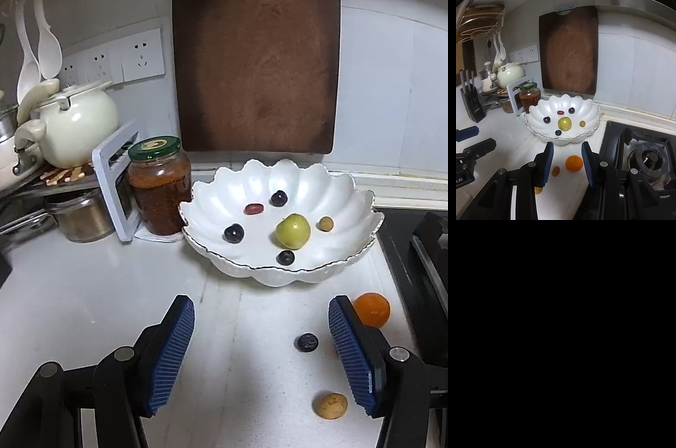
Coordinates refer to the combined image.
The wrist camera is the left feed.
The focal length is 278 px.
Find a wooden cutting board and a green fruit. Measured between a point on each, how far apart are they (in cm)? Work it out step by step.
Wooden cutting board: at (257, 44), depth ~ 36.4 cm
Green fruit: at (293, 230), depth ~ 37.0 cm
Difference across the image ~ 29.5 cm
Depth difference = 37.0 - 36.4 = 0.6 cm
Straight-line distance = sqrt(difference across the image**2 + depth difference**2) = sqrt(29.5**2 + 0.6**2) = 29.5 cm
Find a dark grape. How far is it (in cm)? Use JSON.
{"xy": [307, 342], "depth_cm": 27.1}
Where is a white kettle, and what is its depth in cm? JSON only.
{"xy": [77, 121], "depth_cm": 33.5}
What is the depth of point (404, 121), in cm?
44.4
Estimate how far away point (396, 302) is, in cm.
31.7
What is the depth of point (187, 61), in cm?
38.4
